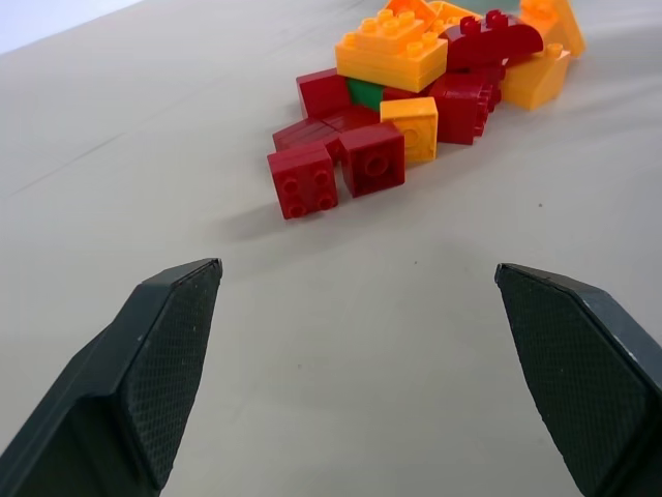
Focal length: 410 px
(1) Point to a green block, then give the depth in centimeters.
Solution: (364, 93), 24.6cm
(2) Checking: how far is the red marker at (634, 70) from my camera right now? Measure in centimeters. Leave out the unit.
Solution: not found
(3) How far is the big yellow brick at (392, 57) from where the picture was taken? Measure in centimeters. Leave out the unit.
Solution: 22.0
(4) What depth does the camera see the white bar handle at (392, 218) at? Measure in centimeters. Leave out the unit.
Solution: not in the image
